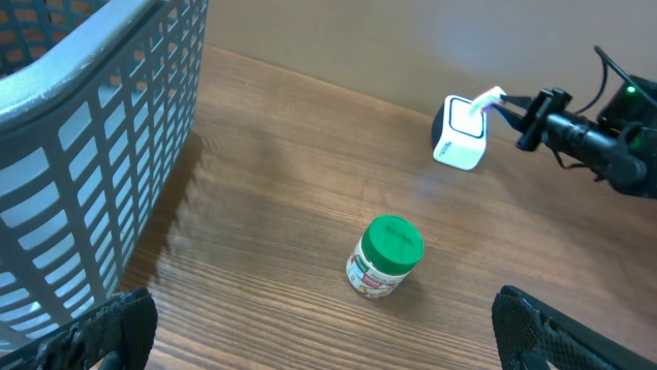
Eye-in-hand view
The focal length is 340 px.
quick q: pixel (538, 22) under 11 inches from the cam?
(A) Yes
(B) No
(B) No

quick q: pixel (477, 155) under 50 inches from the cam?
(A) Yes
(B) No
(A) Yes

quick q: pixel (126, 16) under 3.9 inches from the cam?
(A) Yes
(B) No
(B) No

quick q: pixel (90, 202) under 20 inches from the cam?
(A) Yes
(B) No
(A) Yes

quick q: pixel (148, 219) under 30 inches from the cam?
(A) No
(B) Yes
(B) Yes

